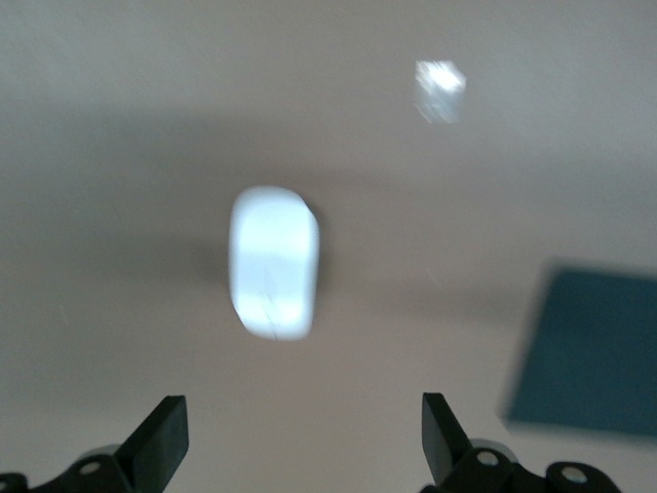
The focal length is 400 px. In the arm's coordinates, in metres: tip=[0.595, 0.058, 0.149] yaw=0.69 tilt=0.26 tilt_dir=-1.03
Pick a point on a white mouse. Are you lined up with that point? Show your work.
White mouse: at (274, 230)
Going straight down, the gripper lands at: (325, 260)
Error right in the image ≈ -0.037 m
Error up in the image ≈ 0.027 m
Image right, in the arm's axes = (cos(yaw), sin(yaw)) = (cos(0.69), sin(0.69)) = (0.771, 0.637)
Image up, in the arm's axes = (-sin(yaw), cos(yaw)) = (-0.637, 0.771)
Move = error right * image right + error up * image up = -0.037 * (0.771, 0.637) + 0.027 * (-0.637, 0.771) = (-0.046, -0.003) m
Target = tip + move = (0.595, 0.058) + (-0.046, -0.003) = (0.549, 0.055) m
Distance to move = sqrt((-0.046)^2 + (-0.003)^2) = 0.046 m
Lined up (within 0.02 m)? 0.046 >= 0.02, so no
